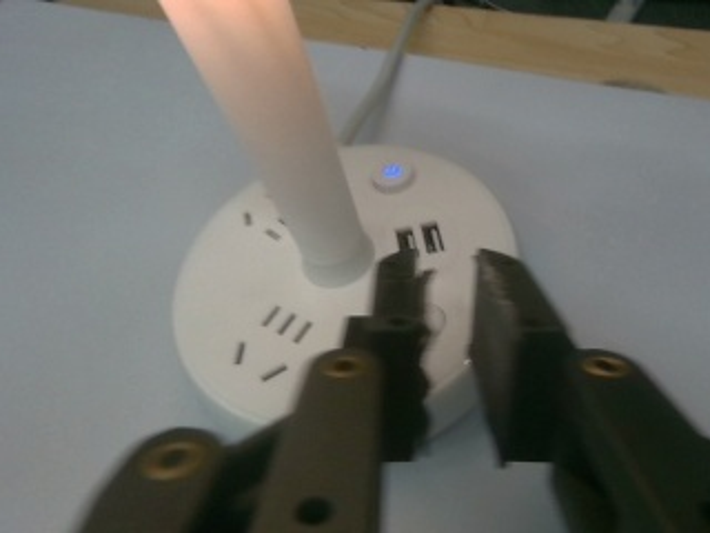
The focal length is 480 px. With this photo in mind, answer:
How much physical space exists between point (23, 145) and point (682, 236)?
1.153 feet

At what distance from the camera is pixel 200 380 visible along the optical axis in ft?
0.471

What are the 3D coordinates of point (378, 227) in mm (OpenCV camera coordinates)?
(8, -13, 162)

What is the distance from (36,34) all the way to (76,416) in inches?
14.30

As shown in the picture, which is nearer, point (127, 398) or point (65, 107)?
point (127, 398)

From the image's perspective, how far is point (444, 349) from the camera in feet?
0.431

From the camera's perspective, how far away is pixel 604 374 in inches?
2.60

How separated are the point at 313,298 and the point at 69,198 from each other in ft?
0.592

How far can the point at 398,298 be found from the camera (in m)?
0.087

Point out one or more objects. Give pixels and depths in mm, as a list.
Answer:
- small blue light [393, 176]: 171 mm

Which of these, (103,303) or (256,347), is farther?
(103,303)

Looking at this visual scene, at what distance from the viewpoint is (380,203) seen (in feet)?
0.555

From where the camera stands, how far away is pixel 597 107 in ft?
0.715

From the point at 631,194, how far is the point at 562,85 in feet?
0.259

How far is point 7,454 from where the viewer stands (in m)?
0.178

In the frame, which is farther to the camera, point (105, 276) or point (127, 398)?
point (105, 276)

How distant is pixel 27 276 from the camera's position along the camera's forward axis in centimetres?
23.2

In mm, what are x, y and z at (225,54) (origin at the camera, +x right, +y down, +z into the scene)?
(-24, -40, 93)
